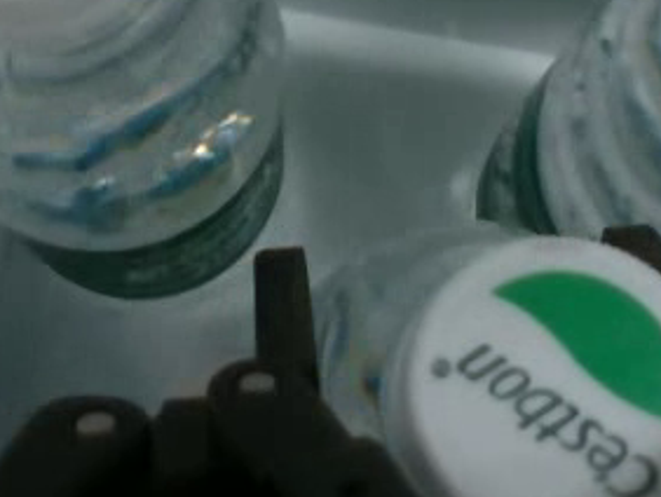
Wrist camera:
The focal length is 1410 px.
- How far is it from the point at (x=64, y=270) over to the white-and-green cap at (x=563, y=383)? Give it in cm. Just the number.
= 14.0
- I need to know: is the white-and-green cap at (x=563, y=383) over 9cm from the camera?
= Yes.
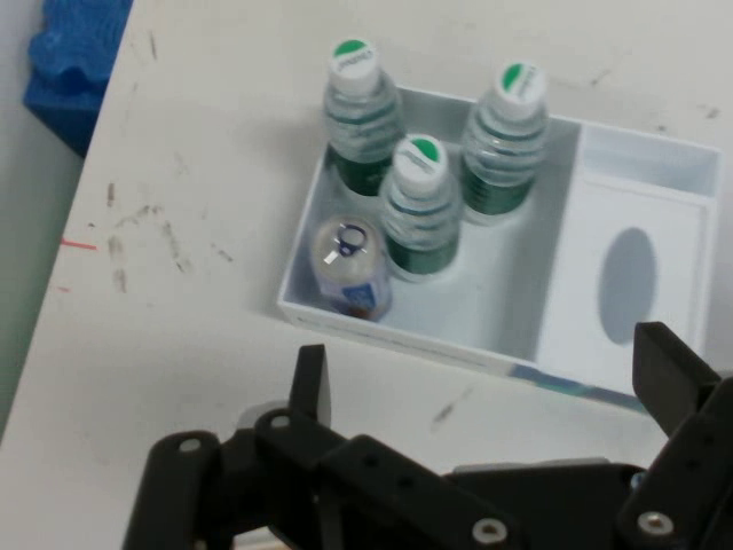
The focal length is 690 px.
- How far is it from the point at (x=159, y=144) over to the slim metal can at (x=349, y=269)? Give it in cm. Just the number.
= 28.3
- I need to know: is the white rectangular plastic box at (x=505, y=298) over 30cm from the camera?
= Yes.
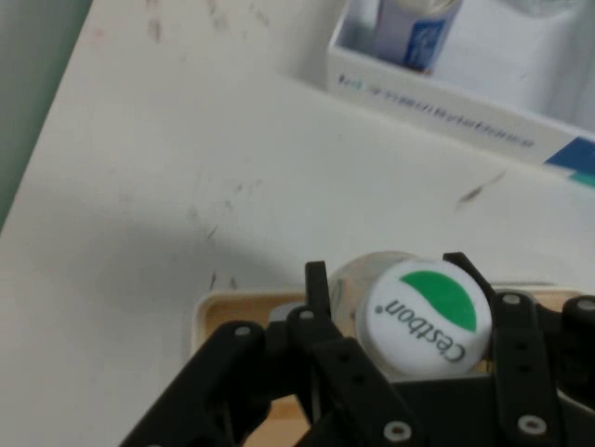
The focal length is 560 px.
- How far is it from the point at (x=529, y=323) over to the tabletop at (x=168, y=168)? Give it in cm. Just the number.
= 37.3
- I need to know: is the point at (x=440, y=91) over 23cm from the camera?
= Yes.
